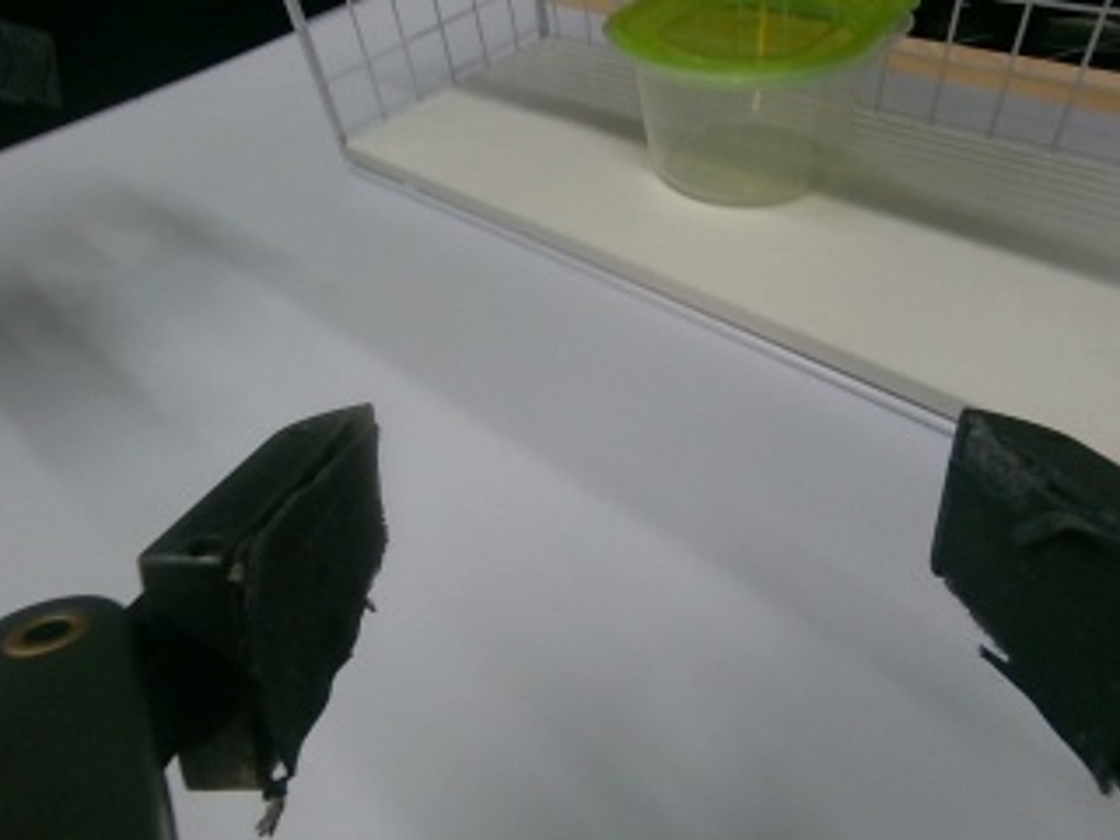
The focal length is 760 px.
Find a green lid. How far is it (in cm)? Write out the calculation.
Position in the image: (726, 40)
Endpoints: (614, 40), (880, 40)
Span in the image = 880 − 614 = 266 px
True span ≈ 9.3 cm
Depth = focal length × true span / span in the image = 760 × 9.3 / 266 = 26.6 cm
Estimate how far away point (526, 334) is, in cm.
29.0
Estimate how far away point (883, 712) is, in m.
0.18
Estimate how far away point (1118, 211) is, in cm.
27.7
